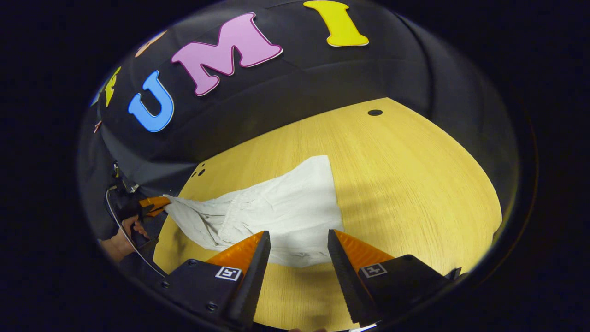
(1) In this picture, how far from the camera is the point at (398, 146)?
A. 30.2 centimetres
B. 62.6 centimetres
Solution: A. 30.2 centimetres
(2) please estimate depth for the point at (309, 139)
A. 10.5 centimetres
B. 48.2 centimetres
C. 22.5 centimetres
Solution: B. 48.2 centimetres
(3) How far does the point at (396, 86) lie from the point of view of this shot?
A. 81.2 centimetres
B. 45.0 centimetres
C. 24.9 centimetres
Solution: B. 45.0 centimetres
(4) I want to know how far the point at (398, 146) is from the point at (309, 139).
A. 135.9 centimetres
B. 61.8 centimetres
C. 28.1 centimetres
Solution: C. 28.1 centimetres
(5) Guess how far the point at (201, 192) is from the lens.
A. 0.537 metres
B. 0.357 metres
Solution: A. 0.537 metres
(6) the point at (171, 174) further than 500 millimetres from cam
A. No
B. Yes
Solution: B. Yes
